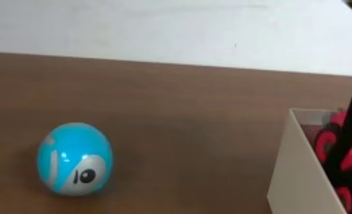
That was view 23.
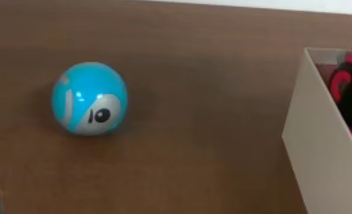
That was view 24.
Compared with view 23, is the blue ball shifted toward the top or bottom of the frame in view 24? top
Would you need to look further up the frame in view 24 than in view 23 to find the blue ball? yes
